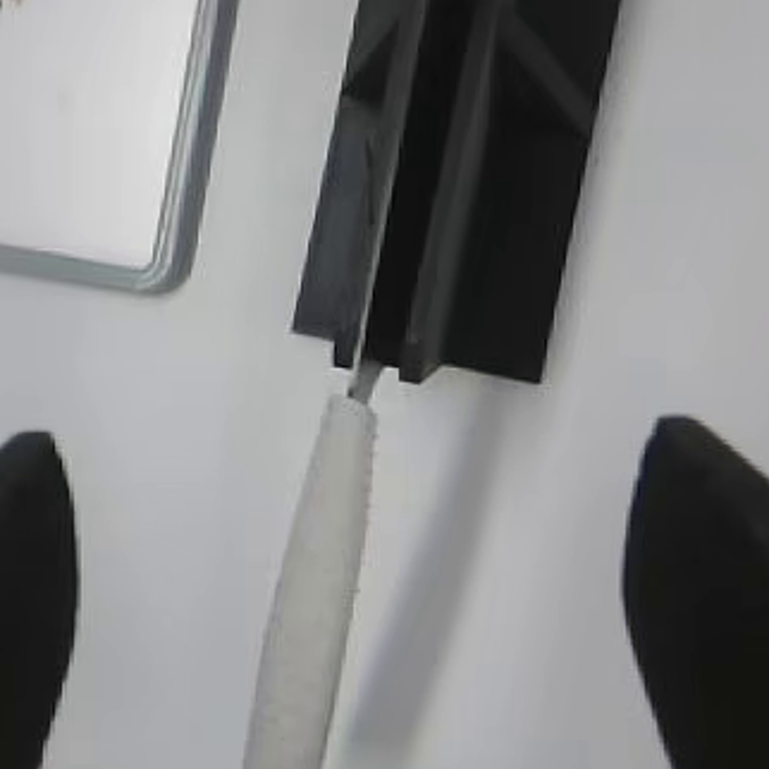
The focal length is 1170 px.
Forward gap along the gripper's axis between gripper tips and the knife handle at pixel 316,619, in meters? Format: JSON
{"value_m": 0.069}

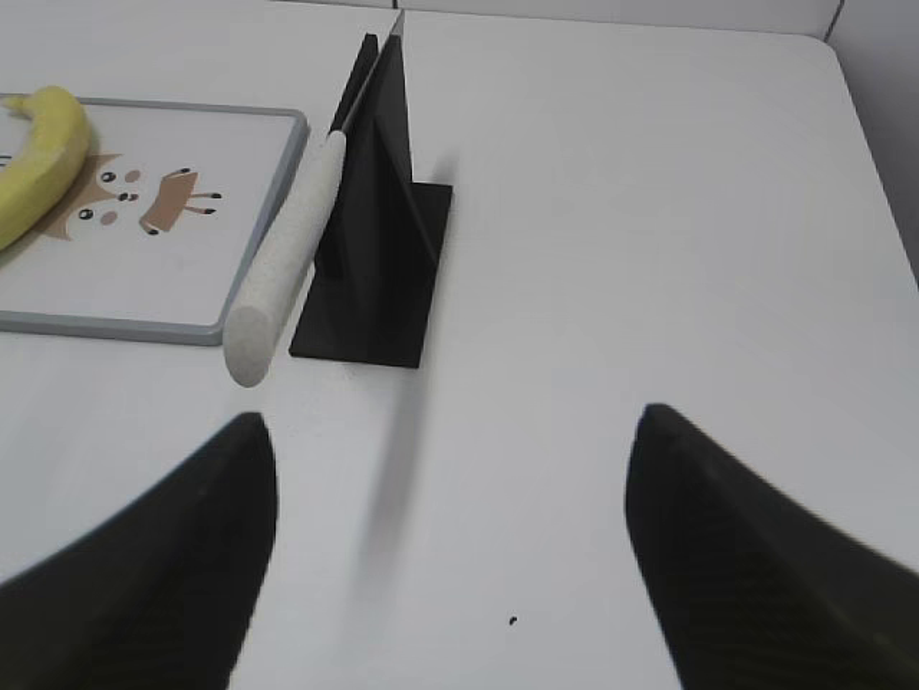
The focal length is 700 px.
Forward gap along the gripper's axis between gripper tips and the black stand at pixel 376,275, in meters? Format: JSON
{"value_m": 0.282}

